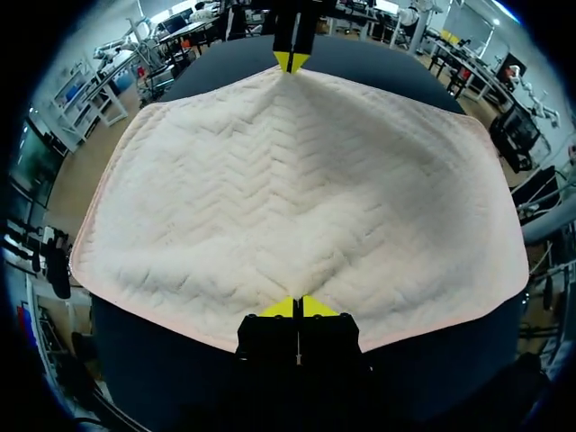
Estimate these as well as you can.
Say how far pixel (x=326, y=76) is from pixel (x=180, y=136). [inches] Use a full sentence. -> The segment joining pixel (x=326, y=76) and pixel (x=180, y=136) has a length of 9.3 in.
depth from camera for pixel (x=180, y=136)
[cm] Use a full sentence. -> The range from the camera to pixel (x=180, y=136) is 19.2 cm.
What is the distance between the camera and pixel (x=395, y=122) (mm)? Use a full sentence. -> Relative to the camera, pixel (x=395, y=122) sits at a depth of 204 mm.
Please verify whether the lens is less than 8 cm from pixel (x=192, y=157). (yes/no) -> No
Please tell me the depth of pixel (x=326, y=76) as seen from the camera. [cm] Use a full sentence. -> Pixel (x=326, y=76) is at a depth of 23.6 cm.
